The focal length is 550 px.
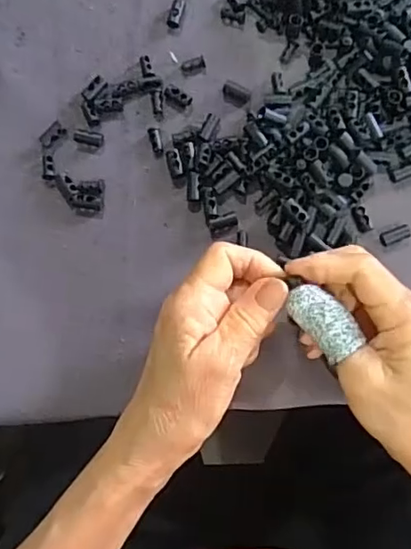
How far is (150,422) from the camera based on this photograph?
270mm

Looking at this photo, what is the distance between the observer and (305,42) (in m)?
0.361

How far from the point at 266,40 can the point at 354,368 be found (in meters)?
0.228

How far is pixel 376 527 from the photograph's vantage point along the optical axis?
454mm

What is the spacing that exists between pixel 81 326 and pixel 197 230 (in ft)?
0.306

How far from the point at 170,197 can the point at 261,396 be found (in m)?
0.136

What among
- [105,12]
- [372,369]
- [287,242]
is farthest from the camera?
[105,12]

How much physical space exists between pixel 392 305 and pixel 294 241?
0.285 feet

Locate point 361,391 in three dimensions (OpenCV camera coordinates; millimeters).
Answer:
(77, 58, 271)

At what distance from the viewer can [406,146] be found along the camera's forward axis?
34.6 centimetres

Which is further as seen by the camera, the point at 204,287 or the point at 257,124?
the point at 257,124

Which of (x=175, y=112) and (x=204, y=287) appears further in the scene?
(x=175, y=112)

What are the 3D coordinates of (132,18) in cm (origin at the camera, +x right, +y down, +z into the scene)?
(-5.1, -17.8, 37.2)

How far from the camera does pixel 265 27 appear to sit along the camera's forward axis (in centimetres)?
36.3

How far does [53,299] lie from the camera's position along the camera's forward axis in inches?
13.75

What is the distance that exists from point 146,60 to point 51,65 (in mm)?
67

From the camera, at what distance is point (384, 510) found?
454 millimetres

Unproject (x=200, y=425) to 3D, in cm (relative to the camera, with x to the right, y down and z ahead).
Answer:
(-0.2, 7.3, 27.1)

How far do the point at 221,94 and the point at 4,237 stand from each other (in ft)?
0.555

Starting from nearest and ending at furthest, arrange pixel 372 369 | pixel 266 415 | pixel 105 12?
1. pixel 372 369
2. pixel 105 12
3. pixel 266 415

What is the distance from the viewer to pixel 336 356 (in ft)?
0.907

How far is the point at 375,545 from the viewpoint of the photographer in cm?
45.0

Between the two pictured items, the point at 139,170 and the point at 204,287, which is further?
the point at 139,170
